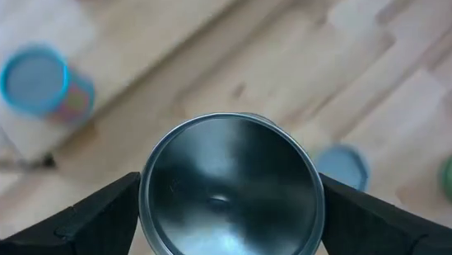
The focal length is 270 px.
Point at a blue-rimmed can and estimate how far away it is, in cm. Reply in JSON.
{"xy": [47, 91], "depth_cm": 23.0}
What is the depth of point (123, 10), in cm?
30.0
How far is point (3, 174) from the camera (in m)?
0.32
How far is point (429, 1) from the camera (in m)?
0.35
